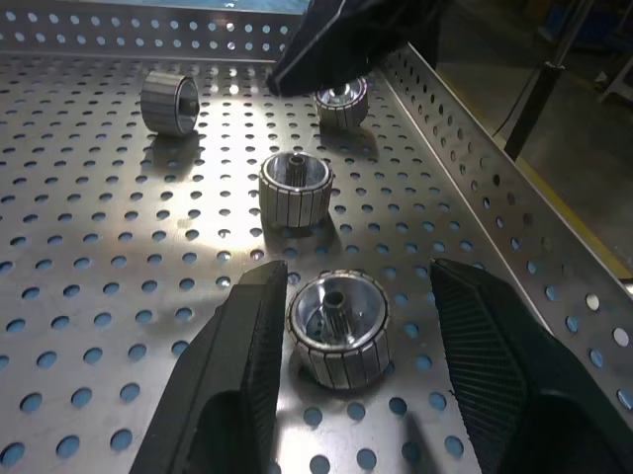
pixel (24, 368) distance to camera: 0.13 m
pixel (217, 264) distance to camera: 0.17 m
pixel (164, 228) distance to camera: 0.19 m
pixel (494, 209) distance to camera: 0.20 m
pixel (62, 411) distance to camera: 0.12 m
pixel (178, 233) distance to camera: 0.18 m
